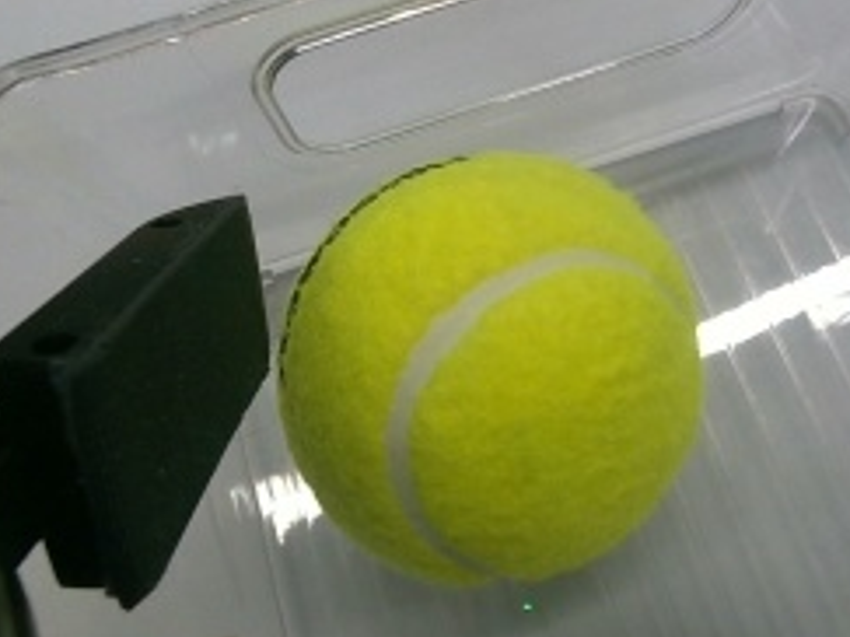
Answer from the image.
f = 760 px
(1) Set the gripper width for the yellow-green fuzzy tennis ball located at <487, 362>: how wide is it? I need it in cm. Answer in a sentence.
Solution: The yellow-green fuzzy tennis ball located at <487, 362> is roughly 5.4 cm across.
